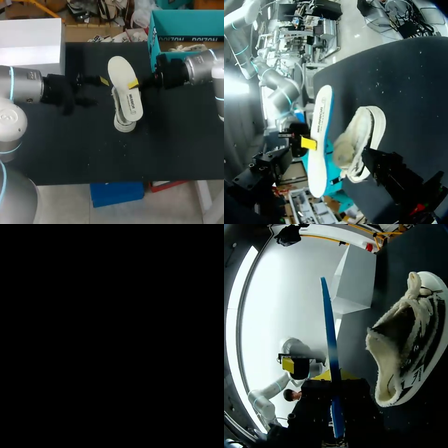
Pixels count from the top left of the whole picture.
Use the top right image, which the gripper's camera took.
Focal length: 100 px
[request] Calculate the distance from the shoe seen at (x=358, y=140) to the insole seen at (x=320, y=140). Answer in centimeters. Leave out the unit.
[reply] 16
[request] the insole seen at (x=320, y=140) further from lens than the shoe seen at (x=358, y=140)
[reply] No.
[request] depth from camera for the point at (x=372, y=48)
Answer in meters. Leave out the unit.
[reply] 0.21
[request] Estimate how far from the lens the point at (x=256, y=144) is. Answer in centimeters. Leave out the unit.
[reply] 324
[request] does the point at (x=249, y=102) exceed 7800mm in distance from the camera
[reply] No.
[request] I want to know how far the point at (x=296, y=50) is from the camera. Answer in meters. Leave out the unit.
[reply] 2.98
